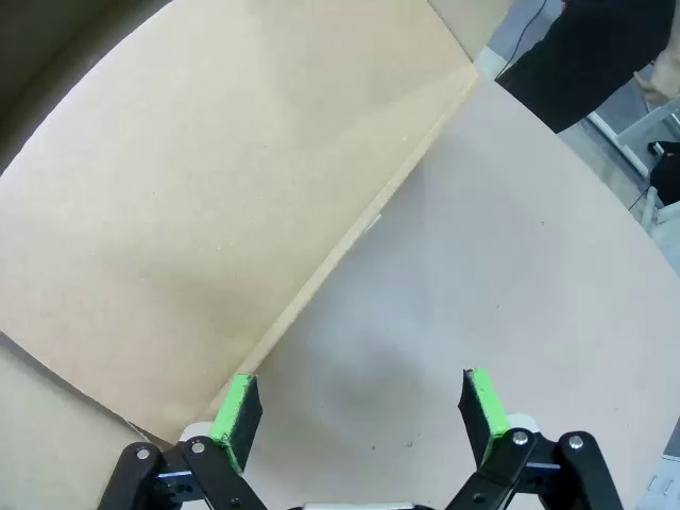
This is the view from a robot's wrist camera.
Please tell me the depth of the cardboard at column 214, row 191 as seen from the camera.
13.1 centimeters
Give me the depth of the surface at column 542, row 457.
8.5 centimeters
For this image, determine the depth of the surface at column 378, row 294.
26.5 centimeters
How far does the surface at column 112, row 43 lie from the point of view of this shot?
27.3 centimeters
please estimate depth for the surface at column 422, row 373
25.9 centimeters
